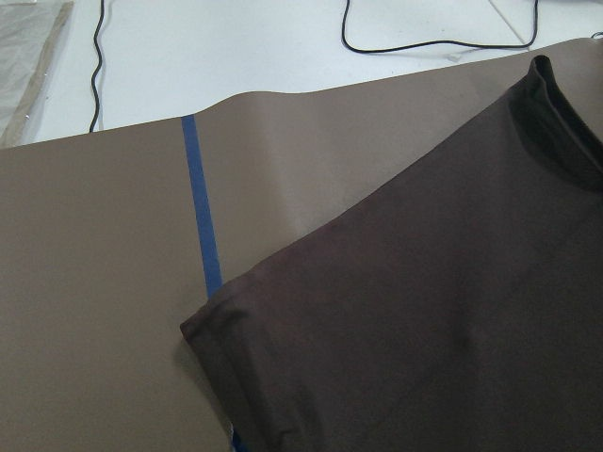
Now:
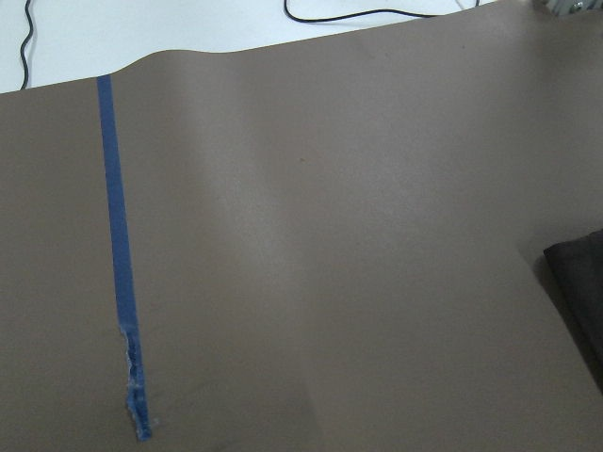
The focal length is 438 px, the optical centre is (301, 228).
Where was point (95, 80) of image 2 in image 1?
[180, 120]
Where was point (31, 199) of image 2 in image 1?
[127, 239]
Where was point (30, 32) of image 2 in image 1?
[99, 63]
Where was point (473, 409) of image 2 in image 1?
out of view
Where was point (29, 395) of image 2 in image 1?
[137, 436]
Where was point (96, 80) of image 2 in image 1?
[181, 120]
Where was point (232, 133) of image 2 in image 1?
[314, 175]
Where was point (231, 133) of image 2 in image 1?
[313, 175]
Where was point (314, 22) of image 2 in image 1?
[372, 52]
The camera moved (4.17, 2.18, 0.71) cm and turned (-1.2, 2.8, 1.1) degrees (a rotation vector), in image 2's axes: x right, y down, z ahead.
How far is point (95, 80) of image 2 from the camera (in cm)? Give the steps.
In image 1: (180, 120)
Lens distortion: small
Corrected for the turn = (180, 120) rotated by (1.2, -2.8, -1.1) degrees = (154, 111)
Parallax in x = 154 − 95 = 59 px
Pixels from centre = 154 − 301 = -147 px
Depth = (focal length × move right − pixels from centre × move ahead) / parallax = (438 × 4.17 − (-147) × 0.71) / 59 = (1826.46 − (-104.37)) / 59 = 1930.83 / 59 = 32.7 cm
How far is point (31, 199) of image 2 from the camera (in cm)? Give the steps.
In image 1: (127, 239)
Lens distortion: small
Corrected for the turn = (127, 239) rotated by (1.2, -2.8, -1.1) degrees = (102, 234)
Parallax in x = 102 − 31 = 71 px
Pixels from centre = 102 − 301 = -199 px
Depth = (focal length × move right − pixels from centre × move ahead) / parallax = (438 × 4.17 − (-199) × 0.71) / 71 = (1826.46 − (-141.29)) / 71 = 1967.75 / 71 = 27.7 cm
